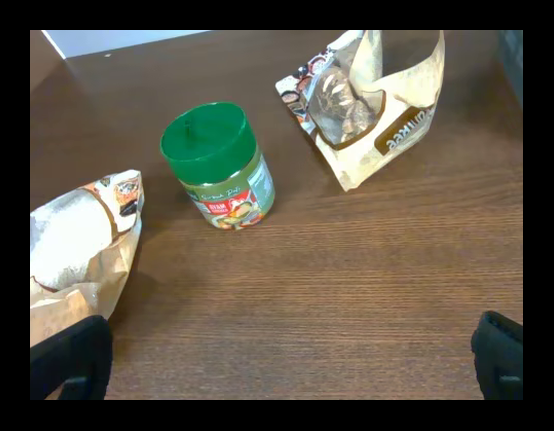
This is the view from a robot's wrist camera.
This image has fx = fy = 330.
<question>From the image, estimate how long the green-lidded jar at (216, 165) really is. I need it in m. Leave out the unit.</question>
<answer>0.100</answer>
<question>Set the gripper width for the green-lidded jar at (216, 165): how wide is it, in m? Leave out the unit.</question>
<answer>0.062</answer>
